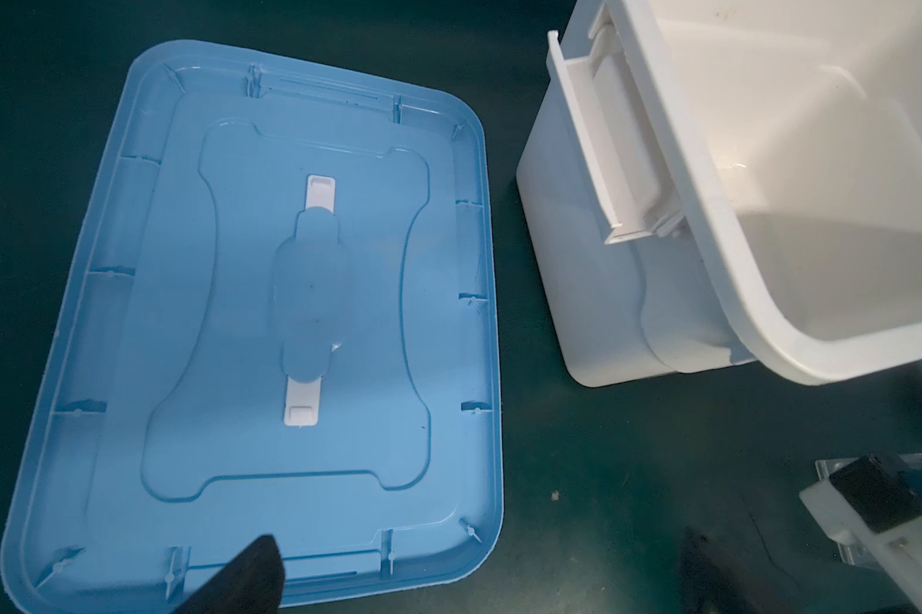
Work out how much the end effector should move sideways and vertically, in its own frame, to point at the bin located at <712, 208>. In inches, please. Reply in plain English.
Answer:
The alignment correction needed for the bin located at <712, 208> in gripper coordinates is 3.4 in to the right and 2.3 in up.
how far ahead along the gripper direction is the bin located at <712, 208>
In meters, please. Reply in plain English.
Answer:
Counting only the direction the gripper points, the bin located at <712, 208> is ahead of the jaw tips by 0.079 m.
